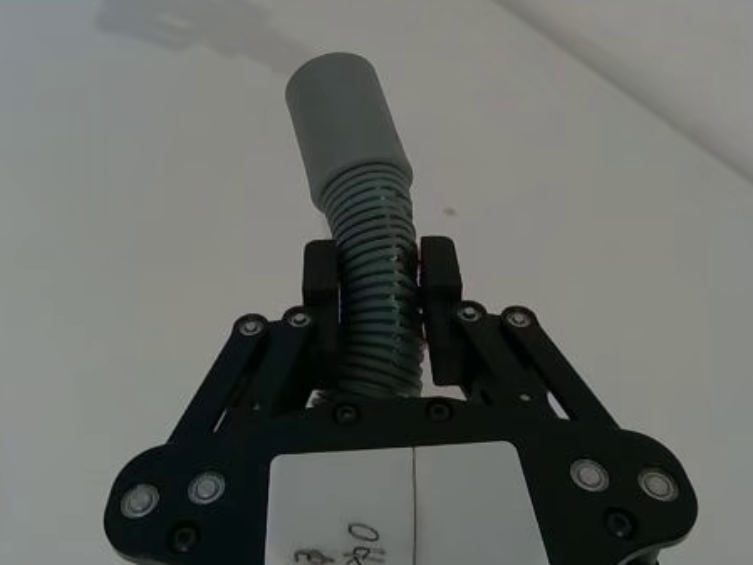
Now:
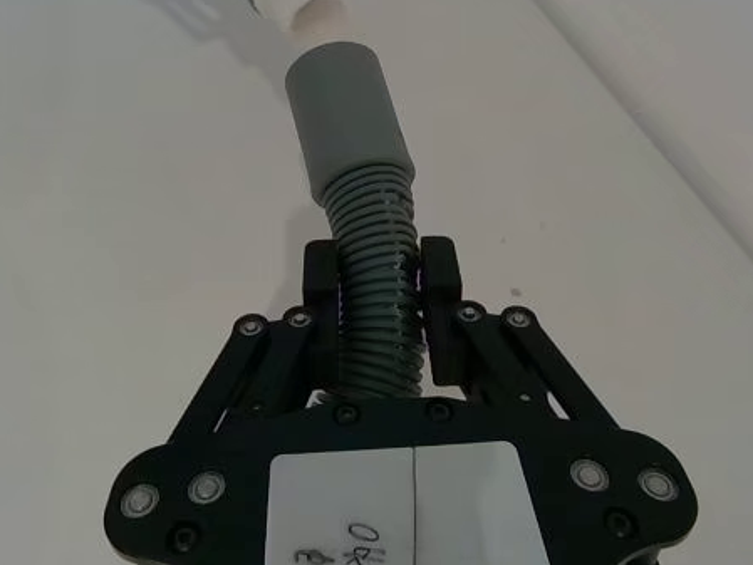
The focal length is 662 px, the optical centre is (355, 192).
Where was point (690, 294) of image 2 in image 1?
[607, 180]
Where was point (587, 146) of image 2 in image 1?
[480, 68]
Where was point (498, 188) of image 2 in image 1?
[399, 123]
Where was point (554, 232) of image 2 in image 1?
[462, 151]
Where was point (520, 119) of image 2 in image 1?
[410, 58]
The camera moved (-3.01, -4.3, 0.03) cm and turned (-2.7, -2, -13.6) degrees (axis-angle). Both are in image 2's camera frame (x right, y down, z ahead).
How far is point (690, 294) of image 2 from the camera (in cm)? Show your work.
Same point in image 1: (607, 180)
Lens distortion: small
With the camera's turn undone = (607, 180) rotated by (2.7, 2, 13.6) degrees = (633, 212)
Parallax in y = 212 - 294 = -82 px
Pixels from centre = 212 - 192 = 20 px
Depth = (focal length · move down - pixels from centre · move ahead) / parallax = (662 · (-4.3) - 20 · 0.03) / (-82) = (-2846.6 - 0.6) / (-82) = -2847.2 / (-82) = 34.7 cm
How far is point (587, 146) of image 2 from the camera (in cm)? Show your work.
Same point in image 1: (480, 68)
Lens distortion: small
With the camera's turn undone = (480, 68) rotated by (2.7, 2, 13.6) degrees = (535, 71)
Parallax in y = 71 - 146 = -75 px
Pixels from centre = 71 - 192 = -121 px
Depth = (focal length · move down - pixels from centre · move ahead) / parallax = (662 · (-4.3) - (-121) · 0.03) / (-75) = (-2846.6 - (-3.63)) / (-75) = -2842.97 / (-75) = 37.9 cm
